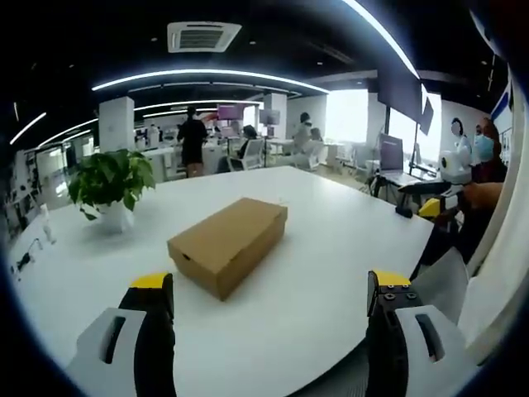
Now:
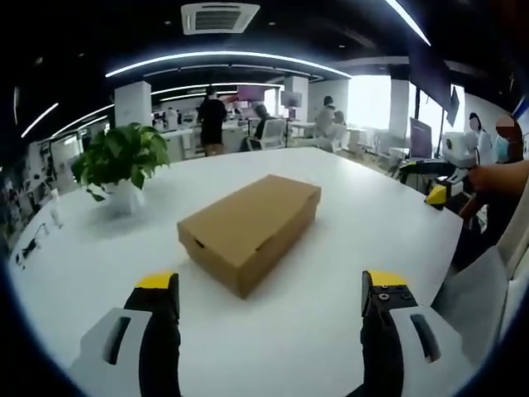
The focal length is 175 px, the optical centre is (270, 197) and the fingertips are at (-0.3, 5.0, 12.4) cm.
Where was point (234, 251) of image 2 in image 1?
[214, 261]
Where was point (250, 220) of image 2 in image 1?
[226, 237]
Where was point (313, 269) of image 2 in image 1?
[282, 276]
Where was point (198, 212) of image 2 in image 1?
[184, 232]
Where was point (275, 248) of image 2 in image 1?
[249, 259]
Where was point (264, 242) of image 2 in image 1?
[238, 254]
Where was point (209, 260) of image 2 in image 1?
[194, 269]
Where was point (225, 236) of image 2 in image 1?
[206, 250]
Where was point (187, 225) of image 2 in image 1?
[175, 243]
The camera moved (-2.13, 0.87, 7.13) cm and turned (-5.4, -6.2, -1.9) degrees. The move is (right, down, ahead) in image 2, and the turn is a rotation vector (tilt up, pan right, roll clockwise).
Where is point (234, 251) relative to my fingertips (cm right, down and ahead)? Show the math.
Match in image 1: (214, 261)
Lens distortion: too large to triangulate
Depth ~ 23.2 cm
Right of the camera ~ -5.0 cm
Down from the camera ~ 7.5 cm
From the fingertips = (right, down, depth) - fingertips = (-5.0, 7.5, 23.2) - (-0.3, 5.0, 12.4) = (-4.7, 2.5, 10.8) cm
If I closed now, would that point be between the fingertips? no
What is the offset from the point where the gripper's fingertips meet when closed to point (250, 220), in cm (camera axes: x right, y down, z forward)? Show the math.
Match in image 1: (226, 237)
Lens distortion: small
Corrected for the turn = (226, 237) rotated by (5.4, 6.2, 1.9) degrees = (245, 218)
Disparity in x = 245 - 250 = -5 px, too small to triangulate
Depth ~ 29.7 cm
Right of the camera = (x - centre x) * depth / focal length = (250 - 270) * 29.7 / 175 = -3.4 cm
Down from the camera = (y - centre y) * depth / focal length = (220 - 197) * 29.7 / 175 = 3.9 cm
From the fingertips = (right, down, depth) - fingertips = (-3.4, 3.9, 29.7) - (-0.3, 5.0, 12.4) = (-3.1, -1.1, 17.3) cm
If I closed now, would that point be between the fingertips? no
